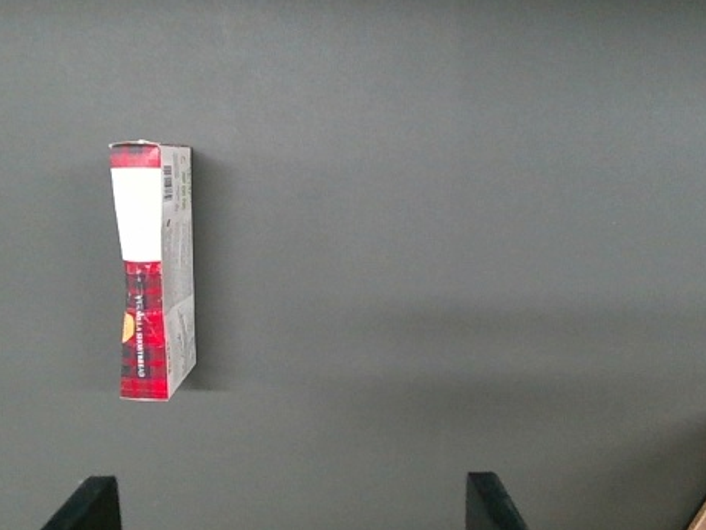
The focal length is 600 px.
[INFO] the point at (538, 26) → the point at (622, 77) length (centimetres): 9
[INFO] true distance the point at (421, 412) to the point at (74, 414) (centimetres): 34
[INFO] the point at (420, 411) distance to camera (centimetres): 58
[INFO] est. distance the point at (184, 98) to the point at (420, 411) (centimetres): 36
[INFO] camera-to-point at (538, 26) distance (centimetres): 51
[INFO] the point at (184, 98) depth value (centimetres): 51
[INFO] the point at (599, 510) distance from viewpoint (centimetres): 60
